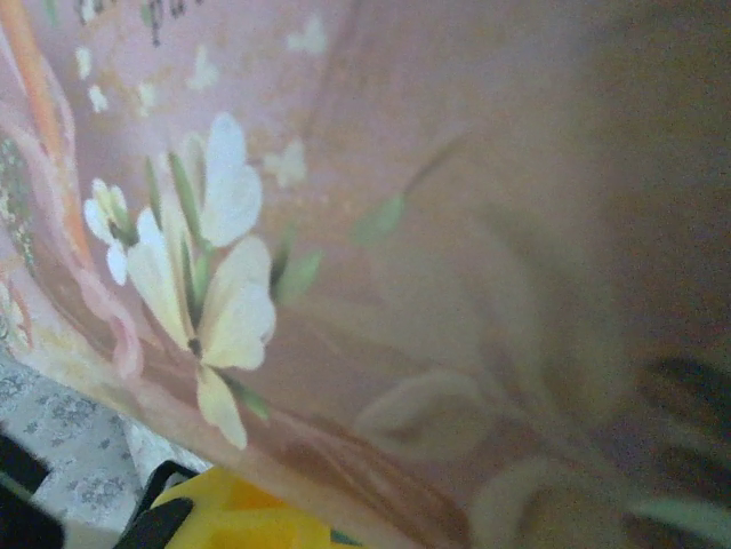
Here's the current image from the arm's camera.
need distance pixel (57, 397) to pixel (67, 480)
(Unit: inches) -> 4.0 in
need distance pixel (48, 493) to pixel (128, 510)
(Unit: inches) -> 3.8 in
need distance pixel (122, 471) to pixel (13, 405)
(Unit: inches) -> 6.0 in
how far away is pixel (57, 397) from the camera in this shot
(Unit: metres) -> 0.538 m
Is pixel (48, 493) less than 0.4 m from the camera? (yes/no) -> No
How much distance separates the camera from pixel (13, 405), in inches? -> 20.1 in
